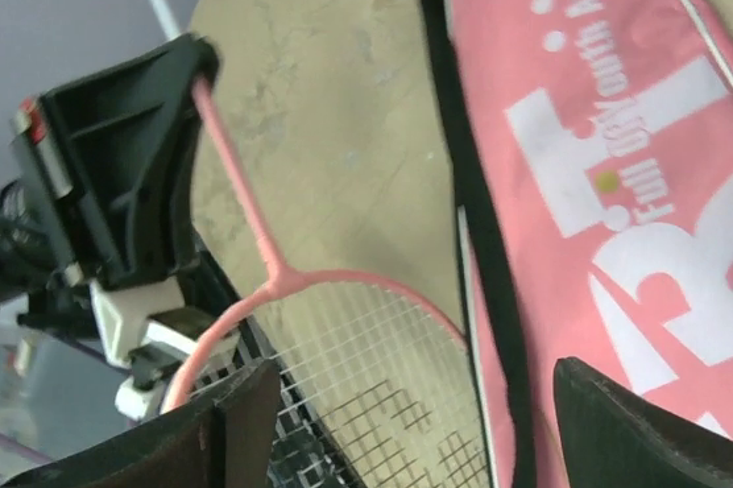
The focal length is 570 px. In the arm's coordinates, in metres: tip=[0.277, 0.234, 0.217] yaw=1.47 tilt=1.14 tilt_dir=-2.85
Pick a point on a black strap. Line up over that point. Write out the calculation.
Black strap: pixel (471, 187)
Spot straight below the gripper: (647, 366)
Gap right in the image ~ -0.099 m
Gap up in the image ~ 0.110 m
Image right, in the arm's axes = (cos(yaw), sin(yaw)) = (cos(1.47), sin(1.47)) = (0.101, 0.995)
Image up, in the arm's axes = (-sin(yaw), cos(yaw)) = (-0.995, 0.101)
Move = gap right * image right + gap up * image up = -0.099 * (0.101, 0.995) + 0.110 * (-0.995, 0.101) = (-0.119, -0.087) m
New position = tip + move = (0.277, 0.234) + (-0.119, -0.087) = (0.158, 0.147) m
Distance to move = sqrt((-0.119)**2 + (-0.087)**2) = 0.147 m
Lined up to begin with (within 0.02 m)? 0.147 >= 0.02, so no
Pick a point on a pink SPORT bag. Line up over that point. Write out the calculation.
Pink SPORT bag: pixel (665, 259)
Spot straight below the gripper: (647, 366)
Gap right in the image ~ 0.012 m
Gap up in the image ~ 0.052 m
Image right, in the arm's axes = (cos(yaw), sin(yaw)) = (cos(1.47), sin(1.47)) = (0.101, 0.995)
Image up, in the arm's axes = (-sin(yaw), cos(yaw)) = (-0.995, 0.101)
Move = gap right * image right + gap up * image up = 0.012 * (0.101, 0.995) + 0.052 * (-0.995, 0.101) = (-0.051, 0.017) m
New position = tip + move = (0.277, 0.234) + (-0.051, 0.017) = (0.226, 0.251) m
Distance to move = sqrt((-0.051)**2 + 0.017**2) = 0.054 m
Lined up to begin with (within 0.02 m)? 0.054 >= 0.02, so no
